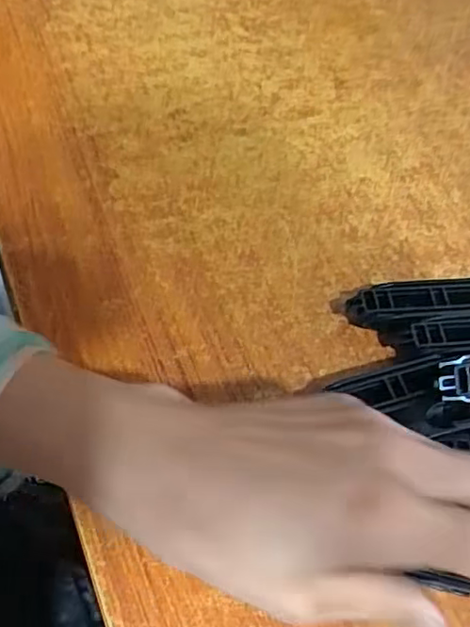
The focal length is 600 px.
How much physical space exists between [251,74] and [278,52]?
1.06 inches

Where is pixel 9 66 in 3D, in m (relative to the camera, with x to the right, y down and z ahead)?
(-0.131, -0.139, 0.368)

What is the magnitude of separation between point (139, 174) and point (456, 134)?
187 millimetres

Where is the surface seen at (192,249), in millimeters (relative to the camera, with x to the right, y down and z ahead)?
(-22, -30, 310)

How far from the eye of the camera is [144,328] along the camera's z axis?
28.0 centimetres

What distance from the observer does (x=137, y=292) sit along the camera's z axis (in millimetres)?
290

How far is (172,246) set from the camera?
30.9 cm

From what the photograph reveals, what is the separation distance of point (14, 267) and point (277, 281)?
0.423 ft

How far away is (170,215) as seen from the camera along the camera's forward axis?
12.64 inches

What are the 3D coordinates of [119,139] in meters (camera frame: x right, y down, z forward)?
(-0.065, -0.093, 0.346)

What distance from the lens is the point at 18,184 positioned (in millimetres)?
320

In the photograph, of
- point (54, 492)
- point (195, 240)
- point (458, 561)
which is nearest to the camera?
point (458, 561)

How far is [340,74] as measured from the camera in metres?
0.398

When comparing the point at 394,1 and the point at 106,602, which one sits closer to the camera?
the point at 106,602

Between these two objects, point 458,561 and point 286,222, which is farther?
point 286,222

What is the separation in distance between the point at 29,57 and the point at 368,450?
0.320 metres

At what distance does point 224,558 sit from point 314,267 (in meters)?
0.184

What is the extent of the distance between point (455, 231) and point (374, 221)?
4.3 cm

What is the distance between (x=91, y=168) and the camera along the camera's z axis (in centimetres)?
33.3

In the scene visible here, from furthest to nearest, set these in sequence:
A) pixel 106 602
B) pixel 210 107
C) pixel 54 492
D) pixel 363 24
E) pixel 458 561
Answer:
pixel 54 492, pixel 363 24, pixel 210 107, pixel 106 602, pixel 458 561

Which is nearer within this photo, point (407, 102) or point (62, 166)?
point (62, 166)

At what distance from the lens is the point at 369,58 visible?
1.347ft

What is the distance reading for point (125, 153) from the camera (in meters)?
0.342
